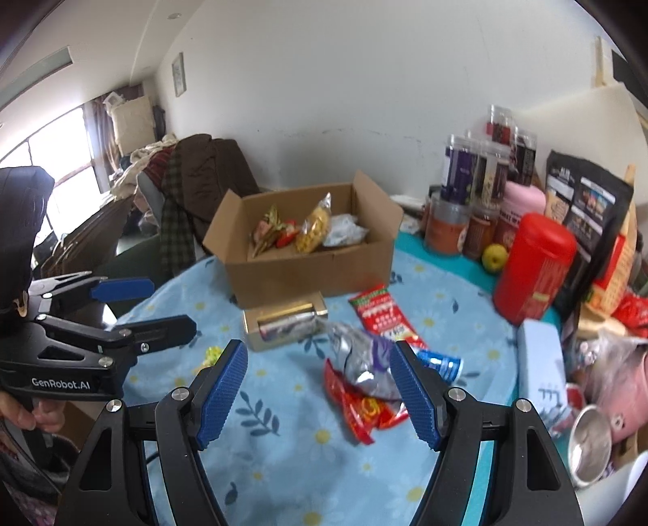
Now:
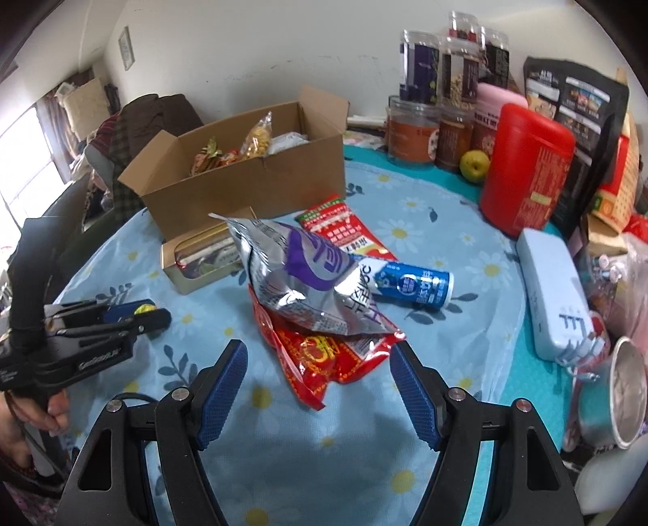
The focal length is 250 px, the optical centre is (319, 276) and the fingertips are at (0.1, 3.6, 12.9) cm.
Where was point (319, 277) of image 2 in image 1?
[373, 360]
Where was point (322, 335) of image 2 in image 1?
[374, 397]
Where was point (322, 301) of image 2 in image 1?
[377, 376]
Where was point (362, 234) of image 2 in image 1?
[401, 322]
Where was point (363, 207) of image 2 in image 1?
[402, 296]
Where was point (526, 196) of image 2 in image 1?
[529, 295]
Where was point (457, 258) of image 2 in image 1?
[468, 344]
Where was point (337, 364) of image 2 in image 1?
[380, 416]
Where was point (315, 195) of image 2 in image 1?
[366, 283]
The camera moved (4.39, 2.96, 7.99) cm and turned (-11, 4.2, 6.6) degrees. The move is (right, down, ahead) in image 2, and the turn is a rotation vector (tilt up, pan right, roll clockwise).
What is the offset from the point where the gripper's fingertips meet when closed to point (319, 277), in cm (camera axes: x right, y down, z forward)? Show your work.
In image 1: (373, 360)
Lens distortion: too large to triangulate
Depth ≈ 12.9 cm
Right of the camera = (x − centre x) × depth / focal length = (319 − 319) × 12.9 / 250 = 0.0 cm
Down from the camera = (y − centre y) × depth / focal length = (277 − 276) × 12.9 / 250 = 0.1 cm
From the fingertips = (right, down, depth) − fingertips = (0.0, 0.1, 12.9) − (0.1, 3.6, 12.9) = (-0.1, -3.5, 0.0) cm
Is that point where the fingertips would close? no
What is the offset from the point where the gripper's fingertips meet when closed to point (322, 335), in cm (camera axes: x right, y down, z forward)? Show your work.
In image 1: (374, 397)
Lens distortion: too large to triangulate
Depth ≈ 15.8 cm
Right of the camera = (x − centre x) × depth / focal length = (322 − 319) × 15.8 / 250 = 0.2 cm
Down from the camera = (y − centre y) × depth / focal length = (335 − 276) × 15.8 / 250 = 3.7 cm
From the fingertips = (right, down, depth) − fingertips = (0.2, 3.7, 15.8) − (0.1, 3.6, 12.9) = (0.1, 0.1, 2.9) cm
Is that point where the fingertips would close? no
